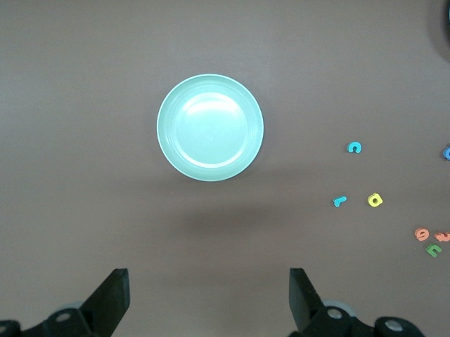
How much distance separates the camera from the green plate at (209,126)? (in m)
0.523 m
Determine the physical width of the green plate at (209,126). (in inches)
7.7 in
